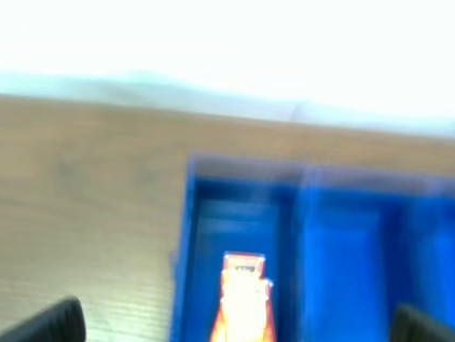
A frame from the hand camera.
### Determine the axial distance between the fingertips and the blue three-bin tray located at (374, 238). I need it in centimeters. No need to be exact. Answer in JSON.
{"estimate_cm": 24}

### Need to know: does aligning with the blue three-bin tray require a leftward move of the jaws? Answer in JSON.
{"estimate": false}

